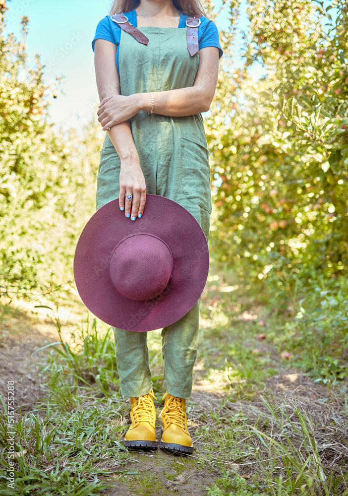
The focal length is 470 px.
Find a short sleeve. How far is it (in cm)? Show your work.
Position in the image: (209, 35)
Endpoints: (202, 17), (219, 58)
Span in pixels = sqrt((219 - 202)**2 + (58 - 17)**2) = 44 px
Real span ~ 14.3 cm
Depth = focal length * real span / span in pixels = 470 * 14.3 / 44 = 152.8 cm
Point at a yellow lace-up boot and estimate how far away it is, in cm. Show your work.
Position in the image: (142, 423)
Endpoints: (139, 448), (145, 394)
Span in pixels = sqrt((145 - 139)**2 + (448 - 394)**2) = 54 px
Real span ~ 16.7 cm
Depth = focal length * real span / span in pixels = 470 * 16.7 / 54 = 145.4 cm
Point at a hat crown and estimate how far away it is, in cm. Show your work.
Position in the image: (141, 266)
Endpoints: (131, 299), (150, 234)
Span in pixels = sqrt((150 - 131)**2 + (299 - 234)**2) = 68 px
Real span ~ 19.8 cm
Depth = focal length * real span / span in pixels = 470 * 19.8 / 68 = 136.9 cm
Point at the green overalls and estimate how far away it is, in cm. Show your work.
Position in the image: (163, 178)
Endpoints: (161, 29), (171, 394)
Span in pixels = sqrt((171 - 161)**2 + (394 - 29)**2) = 365 px
Real span ~ 115.5 cm
Depth = focal length * real span / span in pixels = 470 * 115.5 / 365 = 148.7 cm
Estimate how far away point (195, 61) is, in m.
1.500
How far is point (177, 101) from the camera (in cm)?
145.0
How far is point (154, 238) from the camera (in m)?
1.431
